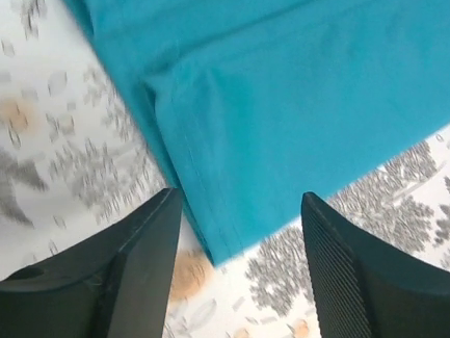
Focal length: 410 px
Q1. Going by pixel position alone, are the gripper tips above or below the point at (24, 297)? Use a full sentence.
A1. The gripper tips appear above the point at (24, 297) in the image.

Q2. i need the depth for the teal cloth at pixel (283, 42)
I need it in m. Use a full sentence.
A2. The teal cloth has a depth from the camera of 0.217 metres.

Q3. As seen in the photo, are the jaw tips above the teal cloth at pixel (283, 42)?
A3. No.

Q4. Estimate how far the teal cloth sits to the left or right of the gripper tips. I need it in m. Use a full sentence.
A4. Measured left/right from the fingertips, the teal cloth sits 0.023 metres to the right.

